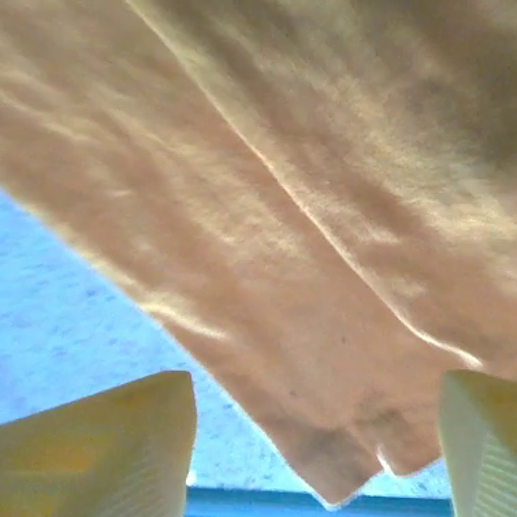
gripper lateral delta to the cloth at x=386, y=127 (millimeters):
right: 16
